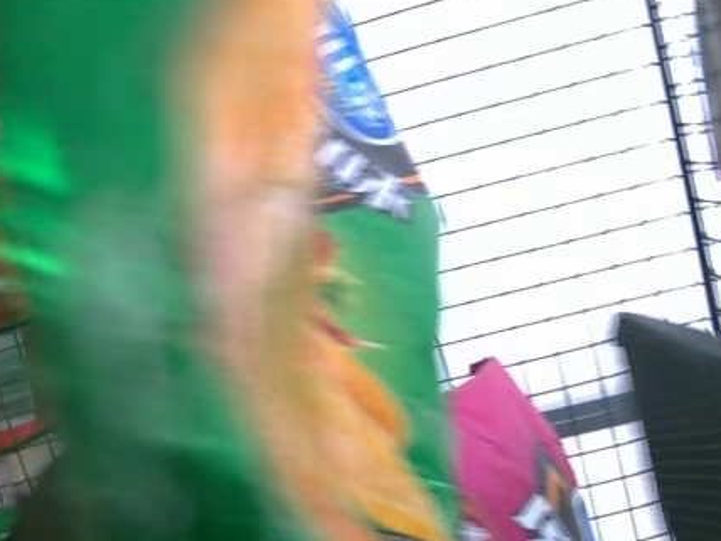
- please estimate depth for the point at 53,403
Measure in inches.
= 2.6
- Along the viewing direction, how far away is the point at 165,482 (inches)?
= 2.8
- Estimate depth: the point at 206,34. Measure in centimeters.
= 7.7
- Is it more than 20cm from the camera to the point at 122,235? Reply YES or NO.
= NO
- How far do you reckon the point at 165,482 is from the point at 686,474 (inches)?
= 2.4
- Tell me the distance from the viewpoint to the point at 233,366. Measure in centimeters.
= 7.8
